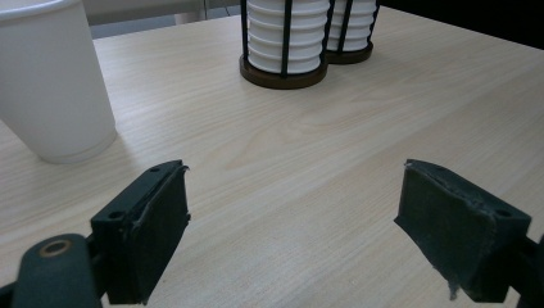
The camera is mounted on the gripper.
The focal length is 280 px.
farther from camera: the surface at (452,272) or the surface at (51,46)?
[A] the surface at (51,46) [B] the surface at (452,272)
[A] the surface at (51,46)
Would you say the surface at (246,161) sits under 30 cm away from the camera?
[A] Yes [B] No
[A] Yes
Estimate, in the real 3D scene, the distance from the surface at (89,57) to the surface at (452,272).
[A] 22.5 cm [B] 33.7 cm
[A] 22.5 cm
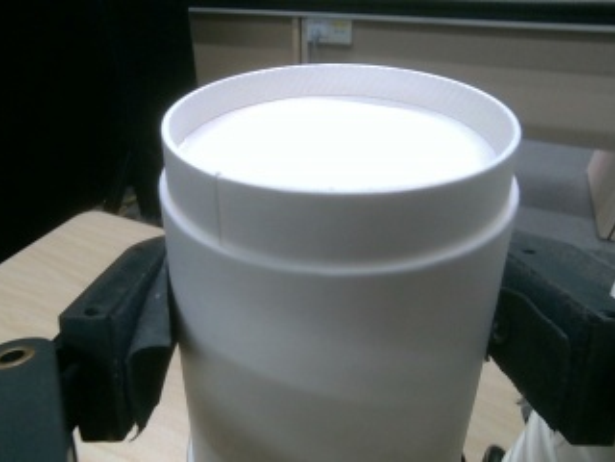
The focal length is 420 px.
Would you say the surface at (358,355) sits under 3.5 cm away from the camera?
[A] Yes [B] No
[B] No
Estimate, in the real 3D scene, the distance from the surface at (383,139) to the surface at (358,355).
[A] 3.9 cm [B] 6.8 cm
[A] 3.9 cm
